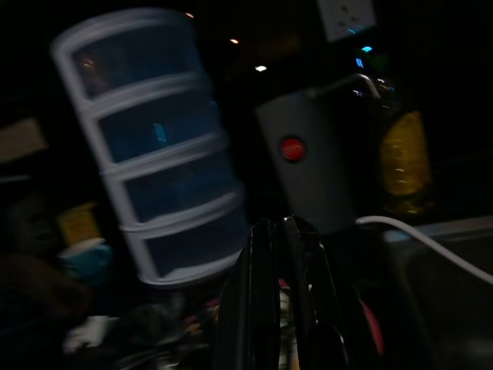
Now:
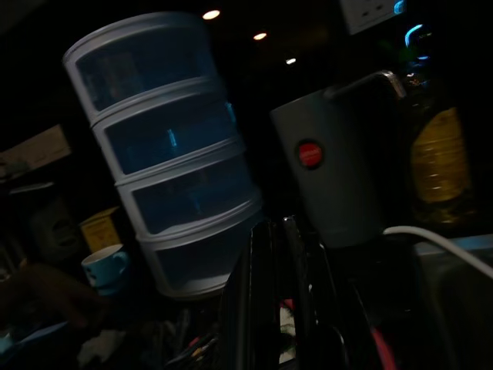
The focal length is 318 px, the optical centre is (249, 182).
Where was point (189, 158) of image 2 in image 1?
[179, 149]
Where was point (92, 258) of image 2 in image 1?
[71, 251]
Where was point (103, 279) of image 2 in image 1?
[84, 271]
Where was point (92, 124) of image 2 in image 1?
[82, 114]
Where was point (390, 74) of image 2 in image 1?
[367, 77]
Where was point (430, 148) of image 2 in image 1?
[396, 146]
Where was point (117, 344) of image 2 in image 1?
[106, 329]
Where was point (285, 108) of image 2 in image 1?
[270, 105]
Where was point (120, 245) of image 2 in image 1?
[100, 238]
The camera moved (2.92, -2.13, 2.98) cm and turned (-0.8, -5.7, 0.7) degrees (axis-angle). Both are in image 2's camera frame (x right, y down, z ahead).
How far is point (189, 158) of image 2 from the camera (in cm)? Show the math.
Same point in image 1: (179, 149)
Lens distortion: small
With the camera's turn undone = (179, 149) rotated by (0.8, 5.7, -0.7) degrees = (211, 146)
Disparity in x = 211 - 189 = 22 px
Pixels from centre = 211 - 249 = -38 px
Depth = (focal length * move right - pixels from centre * move ahead) / disparity = (318 * 2.92 - (-38) * 2.98) / 22 = (928.56 - (-113.24)) / 22 = 1041.8 / 22 = 47.4 cm
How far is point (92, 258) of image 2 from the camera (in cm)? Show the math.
Same point in image 1: (71, 251)
Lens distortion: small
With the camera's turn undone = (71, 251) rotated by (0.8, 5.7, -0.7) degrees = (112, 245)
Disparity in x = 112 - 92 = 20 px
Pixels from centre = 112 - 249 = -137 px
Depth = (focal length * move right - pixels from centre * move ahead) / disparity = (318 * 2.92 - (-137) * 2.98) / 20 = (928.56 - (-408.26)) / 20 = 1336.82 / 20 = 66.8 cm
